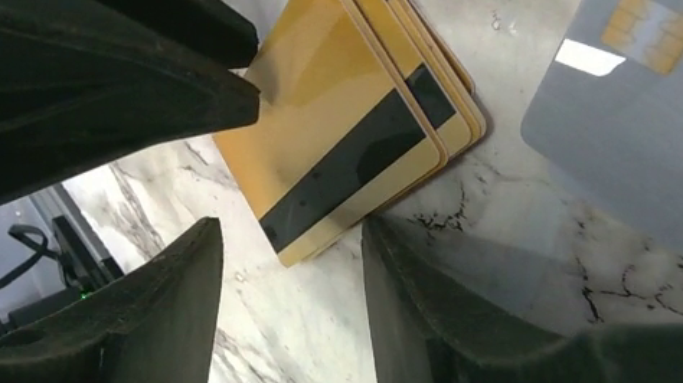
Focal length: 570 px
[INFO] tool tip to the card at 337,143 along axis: 0.014 m
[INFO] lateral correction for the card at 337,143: right
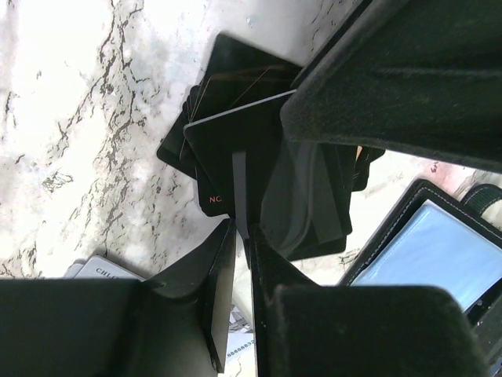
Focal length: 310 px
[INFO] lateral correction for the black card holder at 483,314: right
